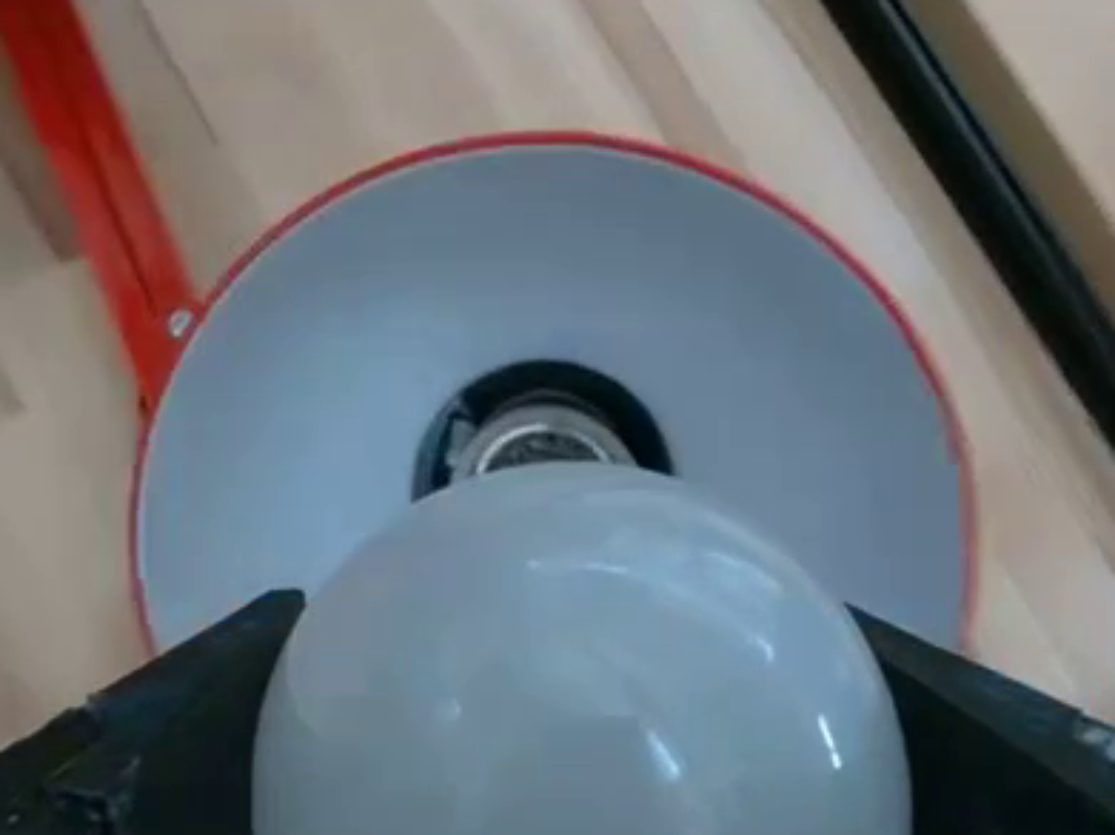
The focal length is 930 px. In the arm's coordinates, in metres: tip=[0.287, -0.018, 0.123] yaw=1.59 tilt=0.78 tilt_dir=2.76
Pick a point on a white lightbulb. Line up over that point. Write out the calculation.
White lightbulb: pixel (571, 748)
Spot straight below the gripper: (565, 645)
Error right in the image ~ -0.015 m
Error up in the image ~ -0.015 m
Image right, in the arm's axes = (cos(yaw), sin(yaw)) = (cos(1.59), sin(1.59)) = (-0.019, 1.000)
Image up, in the arm's axes = (-sin(yaw), cos(yaw)) = (-1.000, -0.019)
Move = error right * image right + error up * image up = -0.015 * (-0.019, 1.000) + (-0.015) * (-1.000, -0.019) = (0.015, -0.015) m
Goal = tip + move = (0.287, -0.018) + (0.015, -0.015) = (0.302, -0.033) m
Length of the move = sqrt(0.015**2 + (-0.015)**2) = 0.021 m
Lined up before moving (within 0.02 m)? 0.021 >= 0.02, so no
